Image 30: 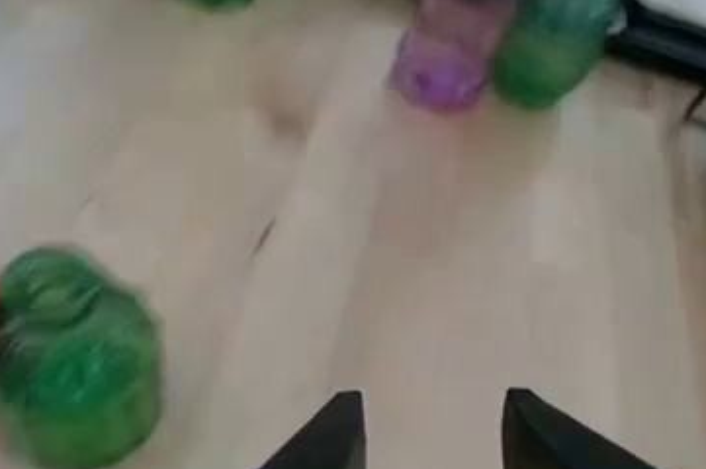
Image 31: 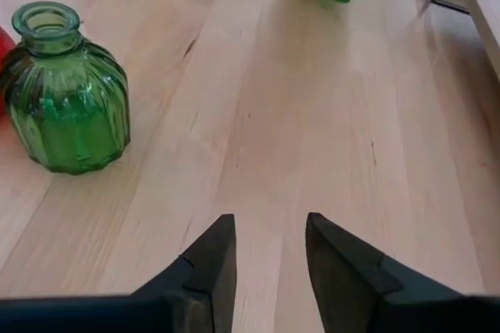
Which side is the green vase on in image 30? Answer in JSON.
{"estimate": "left"}
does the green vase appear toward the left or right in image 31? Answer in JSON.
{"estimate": "left"}
